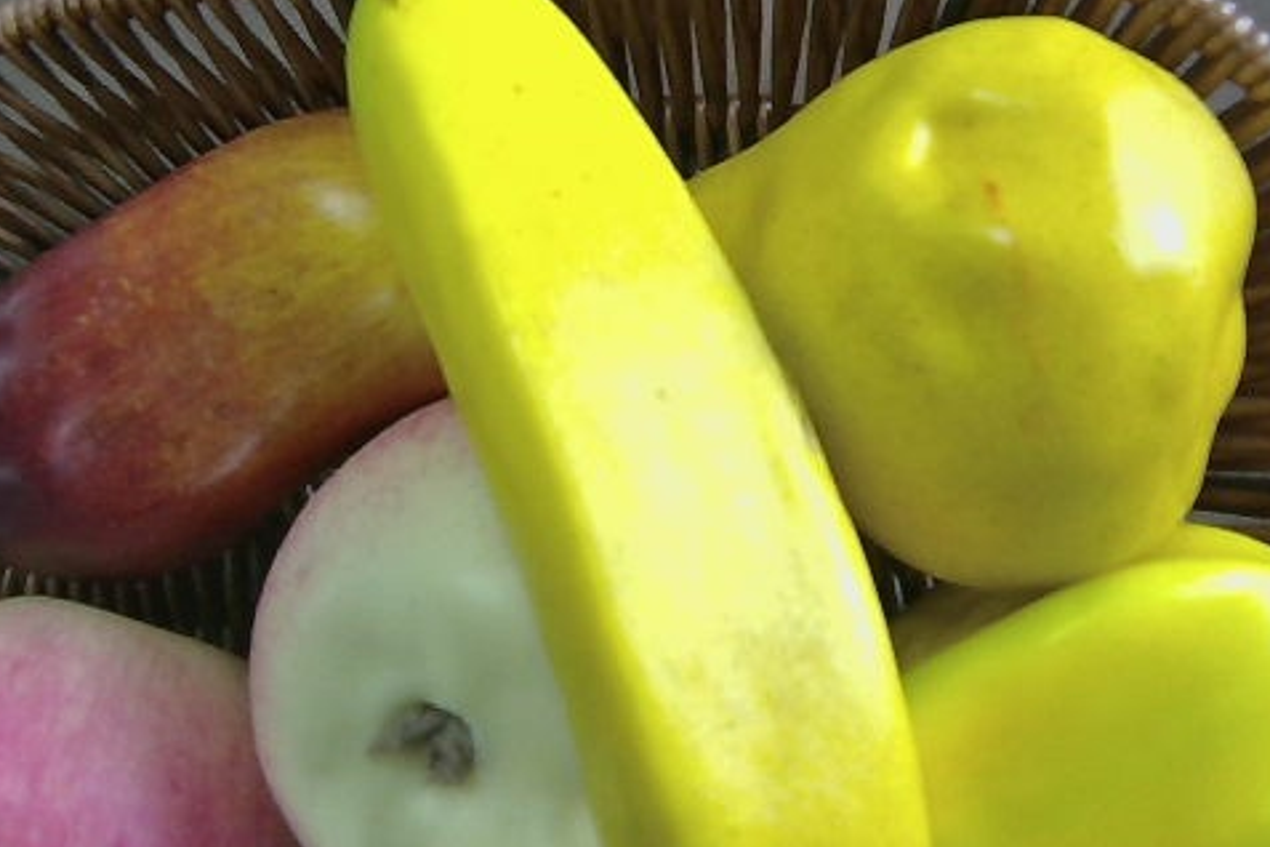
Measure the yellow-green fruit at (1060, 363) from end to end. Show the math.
Real span: about 7.0 cm
Edges: (903, 46), (1150, 545)
Span in pixels = sqrt((1150 - 903)^2 + (545 - 46)^2) = 557 px
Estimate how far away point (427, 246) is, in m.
0.15
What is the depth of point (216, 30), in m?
0.22
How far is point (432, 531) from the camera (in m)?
0.16
